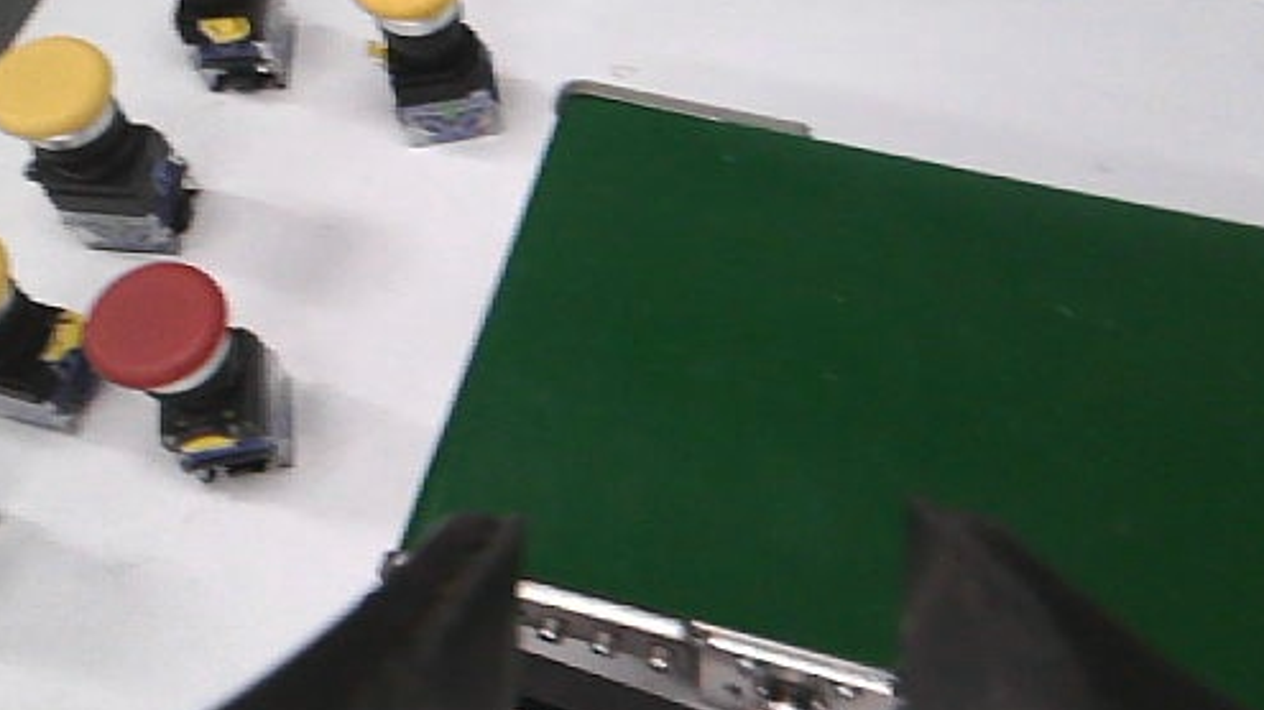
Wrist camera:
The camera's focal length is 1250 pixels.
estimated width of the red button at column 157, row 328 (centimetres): 4
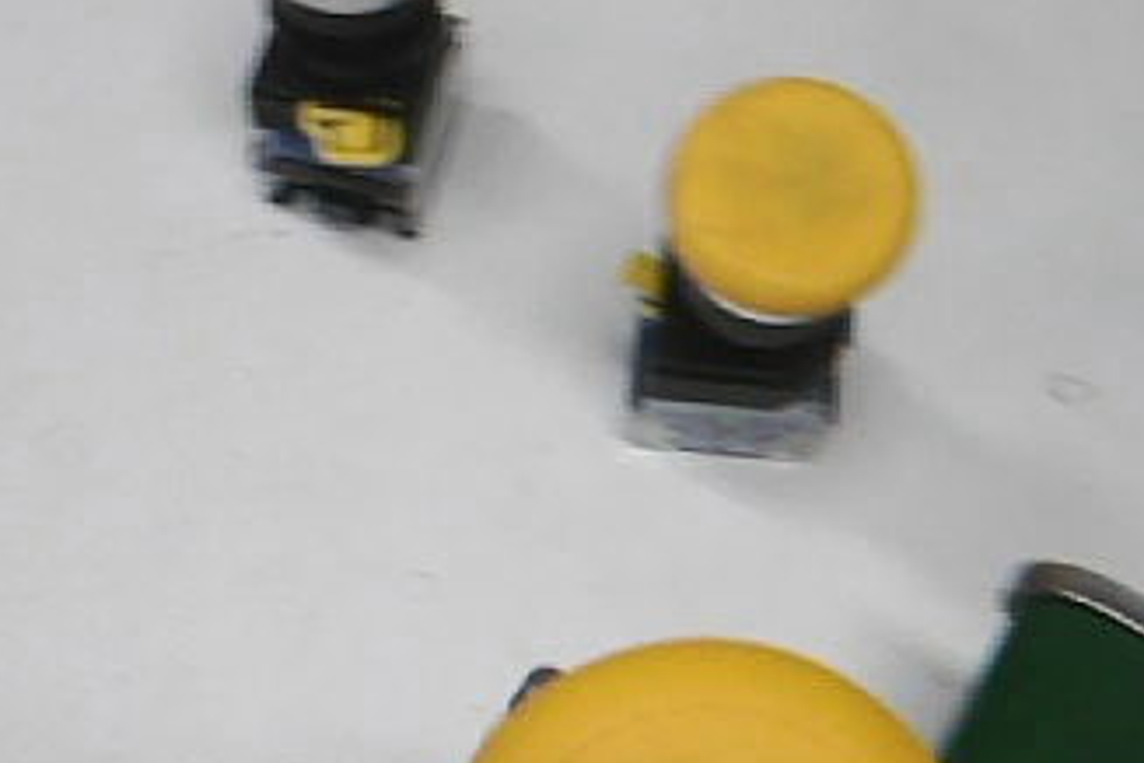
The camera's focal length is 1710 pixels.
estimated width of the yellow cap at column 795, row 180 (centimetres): 4
